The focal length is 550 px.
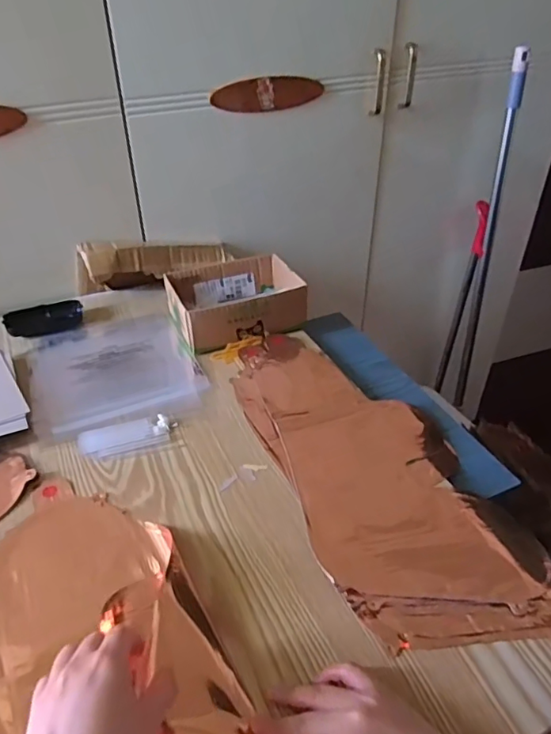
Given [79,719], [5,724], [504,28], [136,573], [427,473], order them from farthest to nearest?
1. [504,28]
2. [427,473]
3. [136,573]
4. [5,724]
5. [79,719]

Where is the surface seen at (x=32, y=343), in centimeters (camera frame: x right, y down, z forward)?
(-35.9, -3.4, 80.7)

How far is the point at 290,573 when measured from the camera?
1.675 ft

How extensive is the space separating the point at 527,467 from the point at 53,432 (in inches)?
28.81

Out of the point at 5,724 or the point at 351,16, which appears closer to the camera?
the point at 5,724

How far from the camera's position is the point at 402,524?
556mm

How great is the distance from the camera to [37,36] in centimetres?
72.7

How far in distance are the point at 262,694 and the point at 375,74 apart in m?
0.932

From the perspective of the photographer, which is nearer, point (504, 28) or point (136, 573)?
point (136, 573)

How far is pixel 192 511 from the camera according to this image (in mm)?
568

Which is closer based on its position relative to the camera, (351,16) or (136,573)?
(136,573)

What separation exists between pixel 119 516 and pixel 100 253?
46.7 centimetres

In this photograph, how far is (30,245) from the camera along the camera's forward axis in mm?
863

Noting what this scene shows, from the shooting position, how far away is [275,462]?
24.34 inches

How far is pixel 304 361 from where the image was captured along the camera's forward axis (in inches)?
29.73

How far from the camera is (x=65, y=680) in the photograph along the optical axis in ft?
1.150

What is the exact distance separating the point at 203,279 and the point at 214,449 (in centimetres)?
31.8

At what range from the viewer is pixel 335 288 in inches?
46.55

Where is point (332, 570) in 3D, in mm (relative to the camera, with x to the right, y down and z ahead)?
(54, 190, 510)

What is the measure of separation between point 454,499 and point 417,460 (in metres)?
0.056

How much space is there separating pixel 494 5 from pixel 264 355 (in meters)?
1.123

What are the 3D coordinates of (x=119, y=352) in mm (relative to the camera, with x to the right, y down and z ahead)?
(-225, -21, 787)

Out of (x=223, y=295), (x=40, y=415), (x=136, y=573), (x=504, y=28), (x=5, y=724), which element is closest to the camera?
(x=5, y=724)
